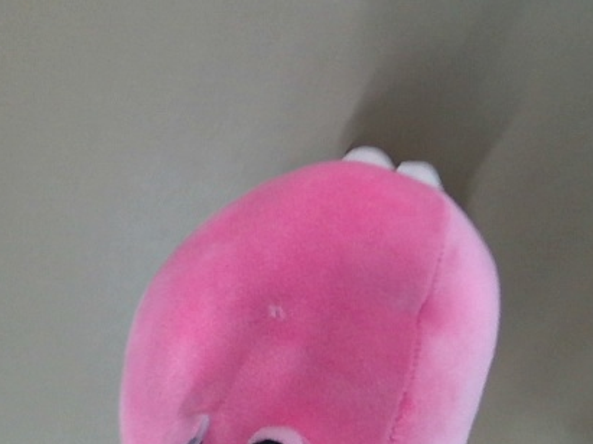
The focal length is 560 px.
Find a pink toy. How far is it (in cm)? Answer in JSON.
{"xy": [323, 319], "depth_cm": 16.8}
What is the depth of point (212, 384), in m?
0.16
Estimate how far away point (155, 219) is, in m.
0.58
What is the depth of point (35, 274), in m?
0.64
